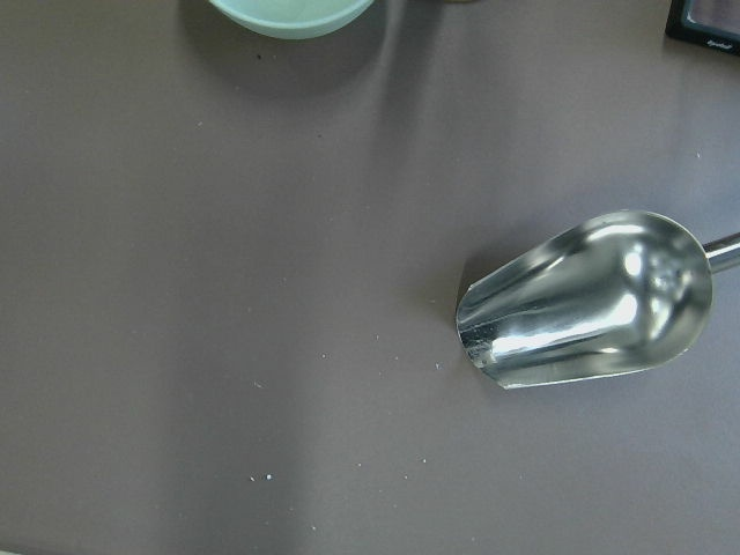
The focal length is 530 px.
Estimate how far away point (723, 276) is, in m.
0.356
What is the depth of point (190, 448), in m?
0.346
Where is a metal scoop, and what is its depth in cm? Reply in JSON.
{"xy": [585, 303], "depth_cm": 32.9}
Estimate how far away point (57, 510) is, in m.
0.343
